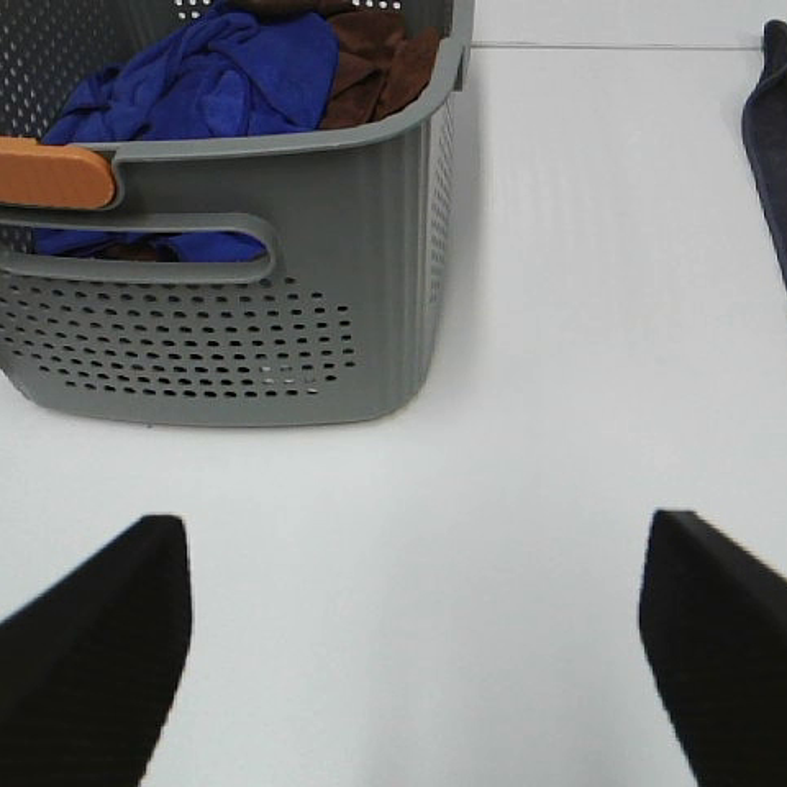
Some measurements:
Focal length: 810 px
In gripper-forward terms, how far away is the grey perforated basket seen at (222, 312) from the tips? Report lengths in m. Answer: 0.240 meters
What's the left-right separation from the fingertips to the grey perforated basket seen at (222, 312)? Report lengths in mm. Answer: 81 millimeters left
